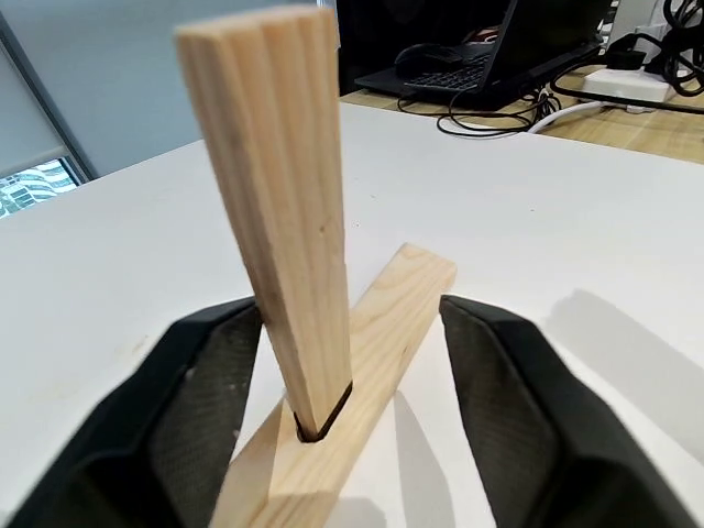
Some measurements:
Ranking the surface at [334, 310] and the short crossbar near [281, 197] by depth, the farther comes out as the surface at [334, 310].
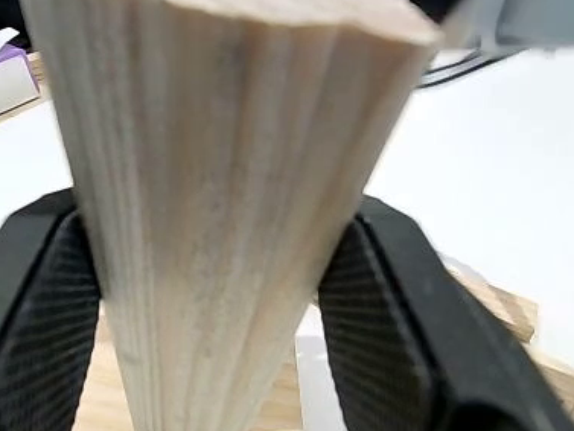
Ranking the surface at [416, 322] and the surface at [533, 41] by depth, the farther comes out as the surface at [533, 41].
